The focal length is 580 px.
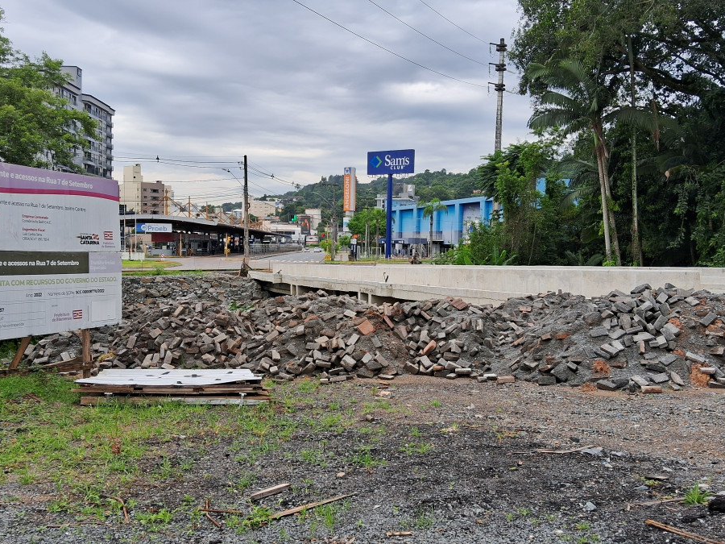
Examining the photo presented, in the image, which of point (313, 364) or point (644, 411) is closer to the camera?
point (644, 411)

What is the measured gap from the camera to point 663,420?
6110mm

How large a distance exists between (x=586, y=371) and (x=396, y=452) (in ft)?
14.7

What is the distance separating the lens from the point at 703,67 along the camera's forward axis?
24143 millimetres

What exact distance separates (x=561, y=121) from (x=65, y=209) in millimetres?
21188

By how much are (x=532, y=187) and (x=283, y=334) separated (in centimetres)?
2256

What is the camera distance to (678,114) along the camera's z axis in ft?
84.3

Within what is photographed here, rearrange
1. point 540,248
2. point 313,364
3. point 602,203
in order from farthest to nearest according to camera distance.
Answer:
point 540,248
point 602,203
point 313,364

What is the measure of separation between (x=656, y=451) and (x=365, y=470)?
2505mm

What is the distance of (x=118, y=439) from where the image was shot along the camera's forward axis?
503 centimetres

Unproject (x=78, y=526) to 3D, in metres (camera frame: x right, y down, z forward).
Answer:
(-1.69, 1.51, 3.43)

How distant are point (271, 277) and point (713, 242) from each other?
2055cm

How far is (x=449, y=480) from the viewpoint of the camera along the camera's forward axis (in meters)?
4.24

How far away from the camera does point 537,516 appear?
11.9ft

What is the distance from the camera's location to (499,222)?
3136 cm

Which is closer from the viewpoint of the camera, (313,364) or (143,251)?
(313,364)

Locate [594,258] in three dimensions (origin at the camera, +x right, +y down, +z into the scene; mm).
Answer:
(11227, -662, 28461)

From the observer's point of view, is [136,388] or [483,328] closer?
[136,388]

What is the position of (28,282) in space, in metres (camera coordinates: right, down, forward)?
(-4.29, 0.14, 7.39)

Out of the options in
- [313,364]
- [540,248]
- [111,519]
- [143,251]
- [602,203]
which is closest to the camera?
[111,519]

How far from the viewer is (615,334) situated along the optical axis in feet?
28.5

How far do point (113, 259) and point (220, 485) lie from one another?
5.35 meters

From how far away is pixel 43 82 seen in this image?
29771mm
